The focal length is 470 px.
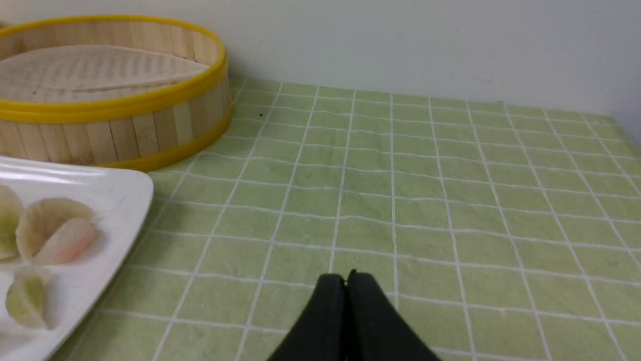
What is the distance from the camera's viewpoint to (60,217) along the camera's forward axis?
13.00 inches

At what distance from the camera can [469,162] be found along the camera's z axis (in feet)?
1.473

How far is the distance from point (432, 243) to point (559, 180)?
162 mm

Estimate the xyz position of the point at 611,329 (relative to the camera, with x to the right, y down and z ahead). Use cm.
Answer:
(17.8, 9.1, 28.2)

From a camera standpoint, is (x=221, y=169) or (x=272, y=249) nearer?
(x=272, y=249)

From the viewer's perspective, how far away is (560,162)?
1.483 feet

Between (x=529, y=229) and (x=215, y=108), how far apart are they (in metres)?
0.301

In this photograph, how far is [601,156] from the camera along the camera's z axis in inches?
18.25

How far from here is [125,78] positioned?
0.527 m

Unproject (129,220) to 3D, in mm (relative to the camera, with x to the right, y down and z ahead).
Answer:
(-136, 29, 337)

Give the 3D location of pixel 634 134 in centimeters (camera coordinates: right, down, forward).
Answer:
(37.6, -5.5, 55.6)

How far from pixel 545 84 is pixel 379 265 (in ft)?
1.171

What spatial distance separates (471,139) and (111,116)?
1.126ft

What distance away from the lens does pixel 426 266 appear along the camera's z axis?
12.83 inches

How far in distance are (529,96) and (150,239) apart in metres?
0.454

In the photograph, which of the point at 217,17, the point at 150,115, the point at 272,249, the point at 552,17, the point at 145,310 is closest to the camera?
the point at 145,310

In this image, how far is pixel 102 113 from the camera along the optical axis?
0.377 m

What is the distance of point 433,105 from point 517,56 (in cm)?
10.7

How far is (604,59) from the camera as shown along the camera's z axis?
1.699 ft

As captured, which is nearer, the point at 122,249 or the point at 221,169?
the point at 122,249

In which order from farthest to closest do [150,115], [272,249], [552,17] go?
1. [552,17]
2. [150,115]
3. [272,249]

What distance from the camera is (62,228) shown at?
31.9 centimetres

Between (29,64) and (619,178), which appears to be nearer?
(619,178)
